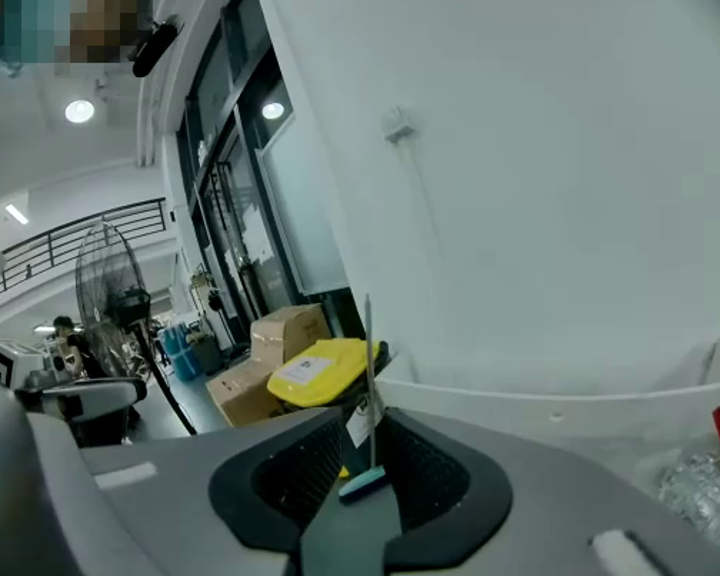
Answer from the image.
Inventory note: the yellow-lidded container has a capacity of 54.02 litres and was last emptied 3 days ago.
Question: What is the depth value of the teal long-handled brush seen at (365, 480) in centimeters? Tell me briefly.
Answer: It's roughly 64.8 cm from the lens.

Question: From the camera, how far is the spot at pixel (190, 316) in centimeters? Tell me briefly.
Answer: It's 357.0 cm away.

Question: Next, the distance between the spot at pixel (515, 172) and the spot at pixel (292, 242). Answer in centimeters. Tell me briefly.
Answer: Best guess: 151.7 cm.

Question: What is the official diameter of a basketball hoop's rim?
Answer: A standard basketball rim is 18 inches (about 45.7 cm) in diameter.

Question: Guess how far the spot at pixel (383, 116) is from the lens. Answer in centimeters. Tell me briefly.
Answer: It's 56.3 cm away.

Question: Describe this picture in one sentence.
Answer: A tilted wide-angle view of an indoor space shows a white wall, cardboard boxes, a yellow-lidded container, a standing fan and a railing above, with dark gripper parts in the foreground.

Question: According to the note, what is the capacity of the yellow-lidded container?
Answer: 54.02 litres

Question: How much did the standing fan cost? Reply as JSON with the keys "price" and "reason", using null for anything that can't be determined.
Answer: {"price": null, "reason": "The photo does not show what the fan cost."}

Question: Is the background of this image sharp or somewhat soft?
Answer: Somewhat soft and blurry

